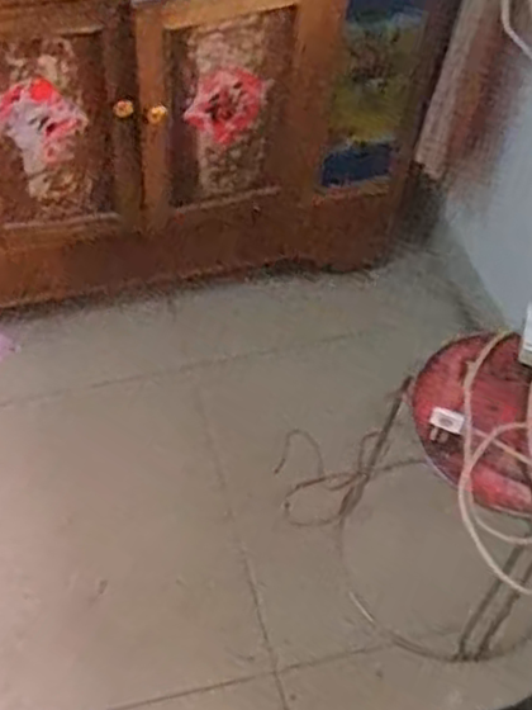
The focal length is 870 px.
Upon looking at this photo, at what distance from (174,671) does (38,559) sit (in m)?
0.320

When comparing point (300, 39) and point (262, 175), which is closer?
point (300, 39)

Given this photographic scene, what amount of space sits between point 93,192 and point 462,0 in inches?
27.37

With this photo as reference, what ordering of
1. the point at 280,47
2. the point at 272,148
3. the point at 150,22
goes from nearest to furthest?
the point at 150,22, the point at 280,47, the point at 272,148

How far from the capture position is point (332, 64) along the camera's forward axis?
1442mm

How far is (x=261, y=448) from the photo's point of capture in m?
1.664

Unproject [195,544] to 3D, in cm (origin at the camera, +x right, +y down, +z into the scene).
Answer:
(-12.5, 33.1, 153.5)

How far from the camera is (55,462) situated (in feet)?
5.679

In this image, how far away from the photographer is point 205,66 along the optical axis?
1.354 m

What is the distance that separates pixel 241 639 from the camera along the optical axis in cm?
143.9

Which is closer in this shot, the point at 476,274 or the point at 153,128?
the point at 153,128

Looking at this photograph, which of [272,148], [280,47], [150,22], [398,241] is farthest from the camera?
[398,241]

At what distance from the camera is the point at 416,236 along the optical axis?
68.25 inches

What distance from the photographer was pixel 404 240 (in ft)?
5.700

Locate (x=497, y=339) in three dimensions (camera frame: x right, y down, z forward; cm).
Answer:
(32.2, -2.4, 126.3)

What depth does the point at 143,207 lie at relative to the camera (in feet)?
5.230

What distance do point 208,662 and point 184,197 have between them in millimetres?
808

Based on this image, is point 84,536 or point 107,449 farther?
point 107,449

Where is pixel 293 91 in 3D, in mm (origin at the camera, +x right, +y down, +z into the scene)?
(45, -446, 1464)

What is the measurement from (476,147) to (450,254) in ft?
0.735

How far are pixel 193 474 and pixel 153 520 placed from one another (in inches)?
4.70

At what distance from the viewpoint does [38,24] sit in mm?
1227

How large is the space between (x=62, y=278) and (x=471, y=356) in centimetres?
85.9
